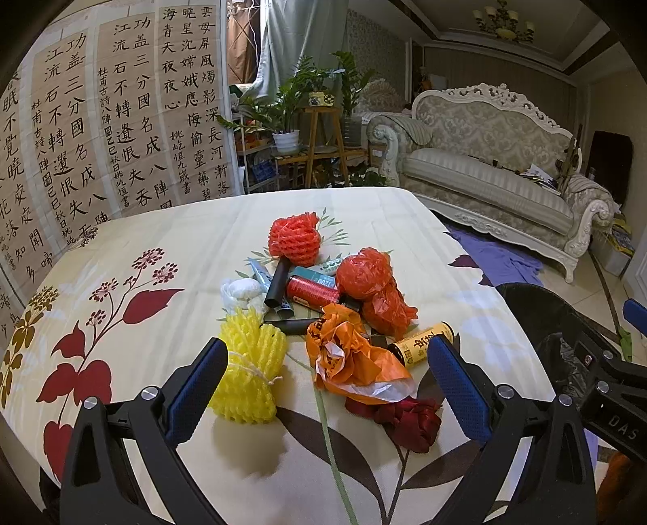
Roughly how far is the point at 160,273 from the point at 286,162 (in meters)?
1.137

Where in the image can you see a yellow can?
[425,343]

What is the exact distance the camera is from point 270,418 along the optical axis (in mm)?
137

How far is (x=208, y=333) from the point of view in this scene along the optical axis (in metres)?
0.204

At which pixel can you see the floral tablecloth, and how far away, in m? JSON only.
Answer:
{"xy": [162, 323], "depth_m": 0.210}

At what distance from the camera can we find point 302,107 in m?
1.154

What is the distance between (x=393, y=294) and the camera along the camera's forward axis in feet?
0.622

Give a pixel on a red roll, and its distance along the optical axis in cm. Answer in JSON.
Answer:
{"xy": [313, 290], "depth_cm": 21.9}

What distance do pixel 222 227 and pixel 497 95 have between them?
2.458 meters

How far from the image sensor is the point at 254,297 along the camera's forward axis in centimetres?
20.6

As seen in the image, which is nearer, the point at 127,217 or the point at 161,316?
the point at 161,316

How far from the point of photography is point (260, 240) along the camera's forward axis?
0.326 metres

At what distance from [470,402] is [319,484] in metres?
0.112

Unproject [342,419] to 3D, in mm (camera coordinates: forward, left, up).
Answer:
(148, -10, -102)

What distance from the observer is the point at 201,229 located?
14.03 inches

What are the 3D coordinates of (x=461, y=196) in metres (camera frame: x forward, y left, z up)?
(1.422, -0.893, 0.494)

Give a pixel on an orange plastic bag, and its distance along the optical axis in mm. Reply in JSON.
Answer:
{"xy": [352, 359], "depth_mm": 134}

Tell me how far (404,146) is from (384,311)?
1.671 meters

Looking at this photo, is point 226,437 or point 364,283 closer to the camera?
point 226,437

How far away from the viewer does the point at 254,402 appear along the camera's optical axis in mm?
131

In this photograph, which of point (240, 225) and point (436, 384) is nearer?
point (436, 384)

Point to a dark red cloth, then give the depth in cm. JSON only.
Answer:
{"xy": [409, 420], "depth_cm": 11.8}

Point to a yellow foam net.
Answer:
(251, 371)
